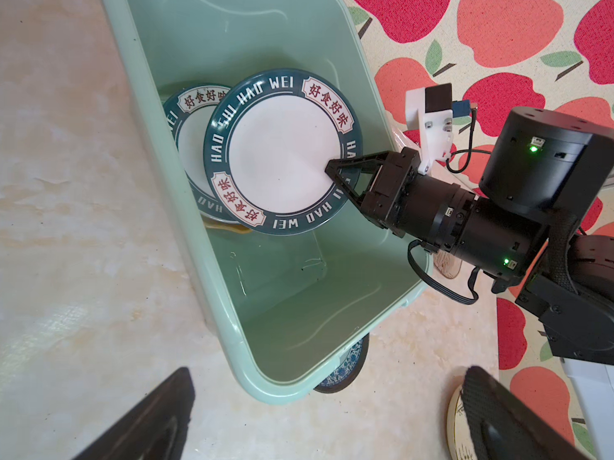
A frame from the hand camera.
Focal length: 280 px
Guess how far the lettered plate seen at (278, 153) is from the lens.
Close to 0.311 meters.
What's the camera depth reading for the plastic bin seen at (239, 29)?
The camera is 0.338 meters from the plastic bin seen at (239, 29).
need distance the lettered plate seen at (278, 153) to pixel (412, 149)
Straight line: 0.145 meters.
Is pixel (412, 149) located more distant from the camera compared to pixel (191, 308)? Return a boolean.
False
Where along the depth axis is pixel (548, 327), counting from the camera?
Its depth is about 0.187 meters.
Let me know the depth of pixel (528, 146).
Roughly 0.171 meters.
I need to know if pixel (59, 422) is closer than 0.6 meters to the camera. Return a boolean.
True
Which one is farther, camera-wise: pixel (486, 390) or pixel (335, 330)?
Pixel (335, 330) is the farther one.
